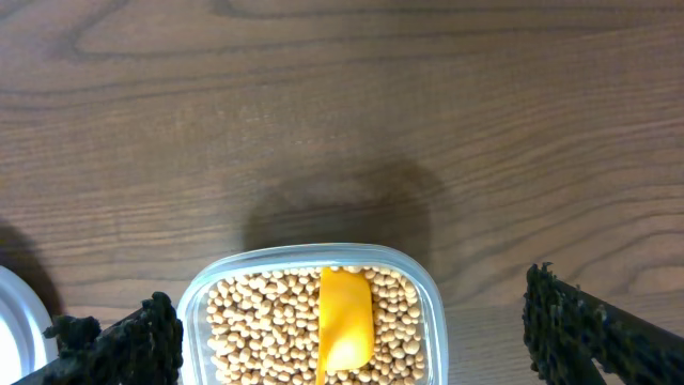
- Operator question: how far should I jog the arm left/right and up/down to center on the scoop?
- 0.4 cm to the right, then 8.5 cm down
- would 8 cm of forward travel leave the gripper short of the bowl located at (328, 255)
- yes
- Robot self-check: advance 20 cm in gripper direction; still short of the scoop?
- no
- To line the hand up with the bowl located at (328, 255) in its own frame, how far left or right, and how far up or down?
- 0.7 cm to the left, then 5.0 cm down
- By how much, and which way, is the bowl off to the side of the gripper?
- 0.7 cm to the left
